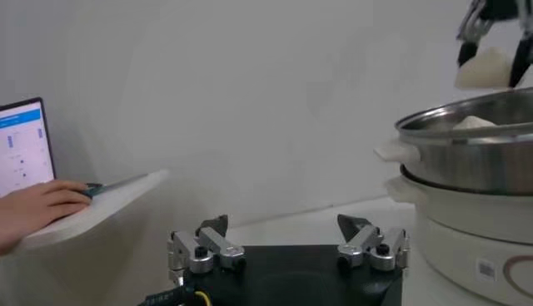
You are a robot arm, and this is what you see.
[request] Range to the laptop at <27, 160> in metres? Leave out the unit.
[reply] 0.682
[request] Calculate the distance from the laptop at <27, 160> to the handle at <396, 151>. Answer in metres. Leave out the unit.
[reply] 0.844
[request] depth from camera for the handle at <396, 151>
Answer in metres. Leave out the unit.
[reply] 0.371
[request] The length of the handle at <396, 151> is what in metres? Leave out the unit.
[reply] 0.066
